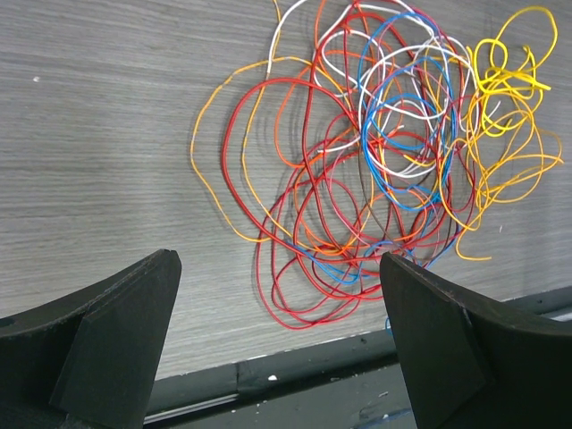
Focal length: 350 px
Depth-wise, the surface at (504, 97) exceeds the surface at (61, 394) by 0.342 metres.
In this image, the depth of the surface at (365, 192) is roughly 0.337 metres.
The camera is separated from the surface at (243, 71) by 0.274 metres.
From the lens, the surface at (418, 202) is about 0.367 metres away.
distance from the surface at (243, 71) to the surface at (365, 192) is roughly 0.156 metres
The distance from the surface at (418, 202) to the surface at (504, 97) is 0.180 metres.
